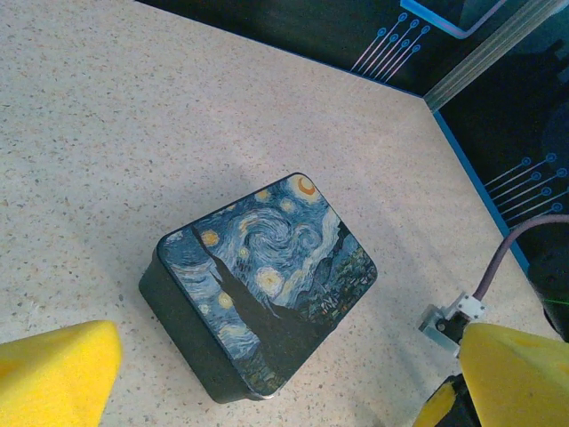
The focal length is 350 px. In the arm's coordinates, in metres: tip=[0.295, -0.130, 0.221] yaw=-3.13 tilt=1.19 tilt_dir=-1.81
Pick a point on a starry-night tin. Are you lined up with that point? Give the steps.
Starry-night tin: at (247, 286)
Spot straight below the gripper: (131, 415)
Gap right in the picture ≈ 0.046 m
Gap up in the picture ≈ 0.078 m
Picture right, in the arm's axes = (cos(yaw), sin(yaw)) = (cos(-3.13), sin(-3.13)) = (-1.000, -0.012)
Picture up, in the arm's axes = (-sin(yaw), cos(yaw)) = (0.012, -1.000)
Move = gap right · picture right + gap up · picture up = 0.046 · (-1.000, -0.012) + 0.078 · (0.012, -1.000) = (-0.045, -0.079) m
Goal = tip + move = (0.295, -0.130) + (-0.045, -0.079) = (0.250, -0.209) m
Distance to move = √((-0.045)² + (-0.079)²) = 0.091 m
Lined up (within 0.02 m)? 0.091 ≥ 0.02, so no
